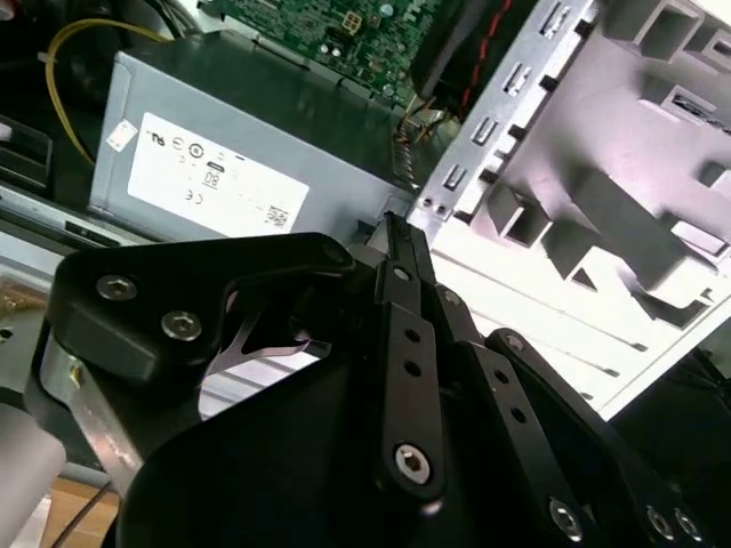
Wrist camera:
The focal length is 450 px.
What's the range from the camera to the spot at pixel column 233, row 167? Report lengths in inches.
8.2 in
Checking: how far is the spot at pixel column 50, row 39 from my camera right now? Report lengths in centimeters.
31.4 cm
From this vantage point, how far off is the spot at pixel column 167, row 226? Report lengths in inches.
8.8 in
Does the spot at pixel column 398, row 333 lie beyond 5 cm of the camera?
yes
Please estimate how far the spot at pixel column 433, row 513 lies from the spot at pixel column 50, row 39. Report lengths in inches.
15.5 in
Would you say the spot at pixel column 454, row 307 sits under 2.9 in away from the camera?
no
